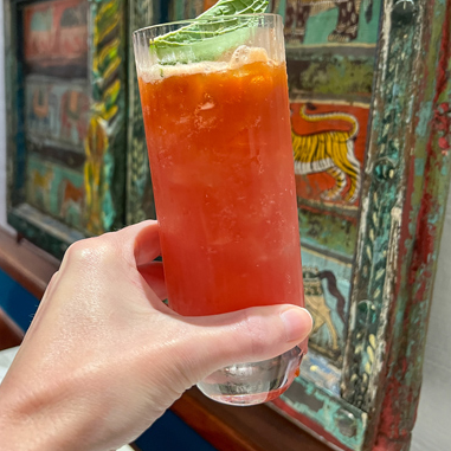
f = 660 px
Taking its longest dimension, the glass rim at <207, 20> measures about 5.9 centimeters.
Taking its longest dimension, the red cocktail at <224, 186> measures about 15.1 centimeters.
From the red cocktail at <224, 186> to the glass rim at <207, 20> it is 6.6 centimeters.
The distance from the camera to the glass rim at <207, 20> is 26.0 centimeters.
